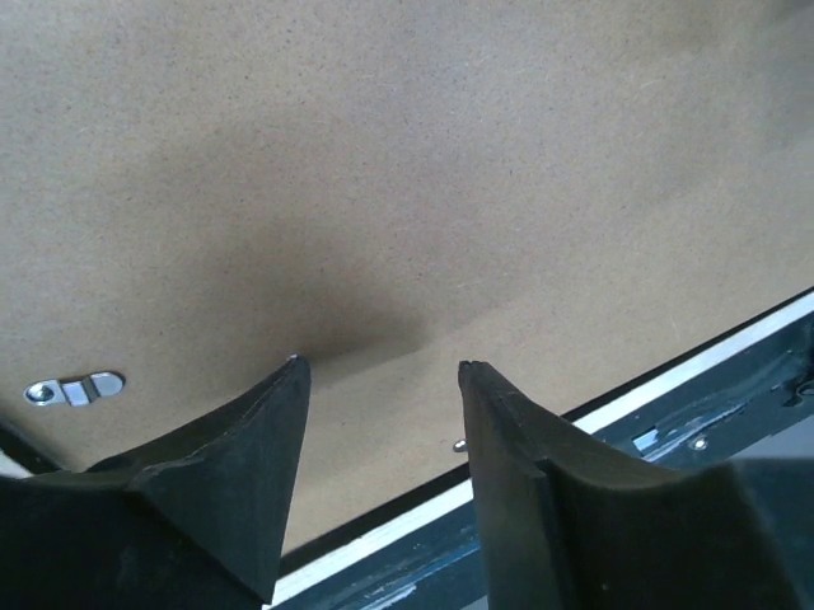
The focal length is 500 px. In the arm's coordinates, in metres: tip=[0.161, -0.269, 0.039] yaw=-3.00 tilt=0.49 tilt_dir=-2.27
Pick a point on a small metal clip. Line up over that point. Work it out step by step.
Small metal clip: at (78, 393)
Where the gripper would land: (376, 351)
Offset right in the picture ≈ -0.083 m
Offset up in the picture ≈ 0.006 m (measured parallel to the ground, though from here the point appears below the landing spot)
Picture right, in the arm's axes = (cos(yaw), sin(yaw)) = (cos(-3.00), sin(-3.00)) = (-0.990, -0.141)
Picture up, in the arm's axes = (-sin(yaw), cos(yaw)) = (0.141, -0.990)
Move = offset right * picture right + offset up * picture up = -0.083 * (-0.990, -0.141) + 0.006 * (0.141, -0.990) = (0.083, 0.006) m
Goal = tip + move = (0.161, -0.269) + (0.083, 0.006) = (0.244, -0.263) m
Length of the move = sqrt(0.083^2 + 0.006^2) = 0.083 m
Lined up before moving (within 0.02 m)? 0.083 >= 0.02, so no
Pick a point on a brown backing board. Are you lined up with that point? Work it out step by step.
Brown backing board: at (557, 191)
Where the gripper would land: (376, 351)
Offset right in the picture ≈ 0.059 m
Offset up in the picture ≈ 0.046 m
Picture right, in the arm's axes = (cos(yaw), sin(yaw)) = (cos(-3.00), sin(-3.00)) = (-0.990, -0.141)
Picture up, in the arm's axes = (-sin(yaw), cos(yaw)) = (0.141, -0.990)
Move = offset right * picture right + offset up * picture up = 0.059 * (-0.990, -0.141) + 0.046 * (0.141, -0.990) = (-0.052, -0.054) m
Goal = tip + move = (0.161, -0.269) + (-0.052, -0.054) = (0.109, -0.323) m
Length of the move = sqrt((-0.052)^2 + (-0.054)^2) = 0.075 m
Lined up (within 0.02 m)? 0.075 >= 0.02, so no
